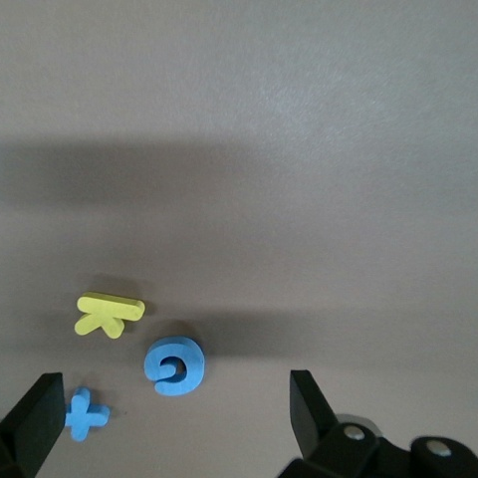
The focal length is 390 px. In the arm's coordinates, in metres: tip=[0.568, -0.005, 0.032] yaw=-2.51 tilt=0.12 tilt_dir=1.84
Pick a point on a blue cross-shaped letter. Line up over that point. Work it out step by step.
Blue cross-shaped letter: at (84, 415)
Spot straight below the gripper: (183, 338)
Gap right in the image ≈ -0.056 m
Gap up in the image ≈ -0.047 m
Image right, in the arm's axes = (cos(yaw), sin(yaw)) = (cos(-2.51), sin(-2.51)) = (-0.807, -0.590)
Image up, in the arm's axes = (-sin(yaw), cos(yaw)) = (0.590, -0.807)
Move = gap right × image right + gap up × image up = -0.056 × (-0.807, -0.590) + (-0.047) × (0.590, -0.807) = (0.017, 0.071) m
Target = tip + move = (0.568, -0.005) + (0.017, 0.071) = (0.585, 0.066) m
Distance to move = √(0.017² + 0.071²) = 0.073 m
Already lined up (within 0.02 m)? 0.073 ≥ 0.02, so no
